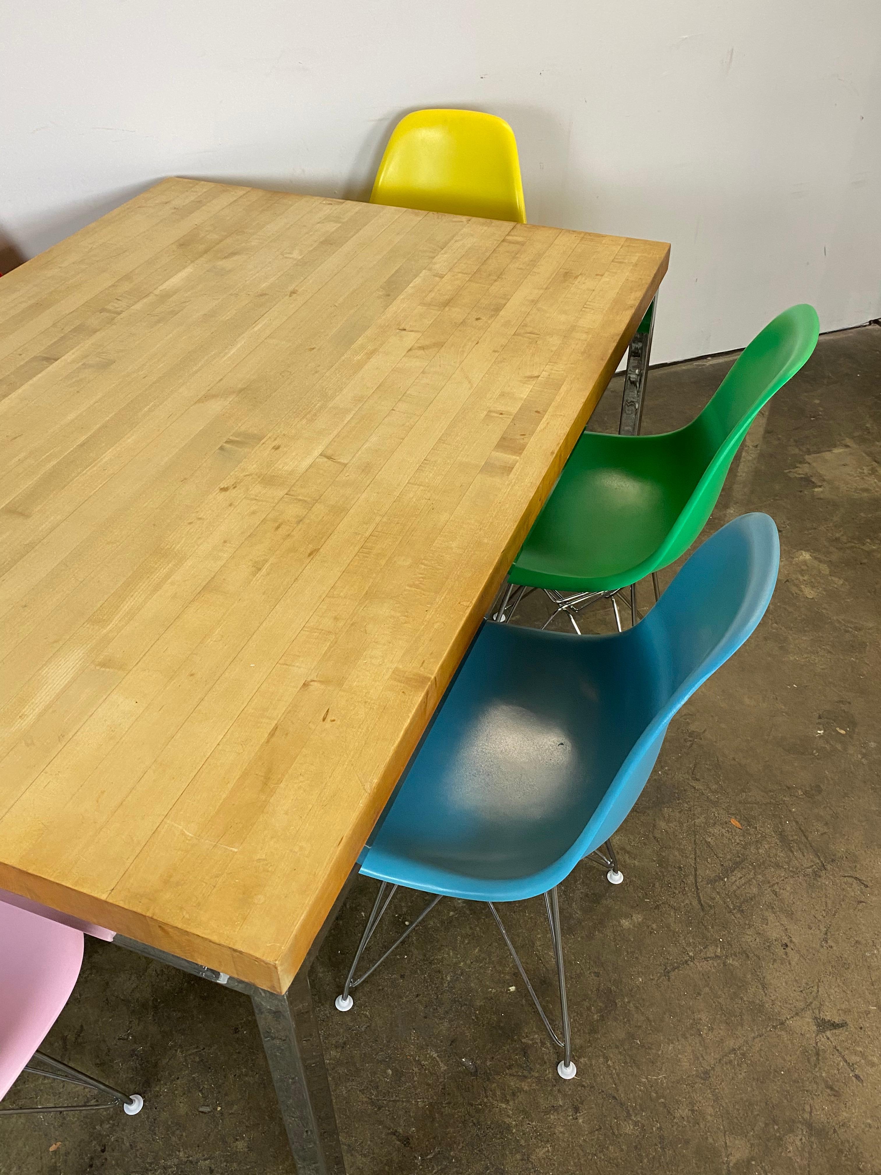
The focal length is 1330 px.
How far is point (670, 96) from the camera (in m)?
3.147
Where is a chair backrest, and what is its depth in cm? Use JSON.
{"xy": [687, 647], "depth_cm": 176.8}
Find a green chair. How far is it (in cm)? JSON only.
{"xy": [648, 487], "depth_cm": 241.5}
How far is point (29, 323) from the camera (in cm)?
227.2
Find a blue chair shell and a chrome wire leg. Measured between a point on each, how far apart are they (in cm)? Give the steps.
Blue chair shell: at (562, 732), depth ≈ 193.2 cm
Chrome wire leg: at (562, 980), depth ≈ 199.0 cm
Difference across the image ≈ 37.8 cm
Depth difference = 199.0 − 193.2 = 5.8 cm
Distance = √(difference across the image² + depth difference²) = √(37.8² + 5.8²) = 38.2 cm
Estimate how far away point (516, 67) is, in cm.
304.6
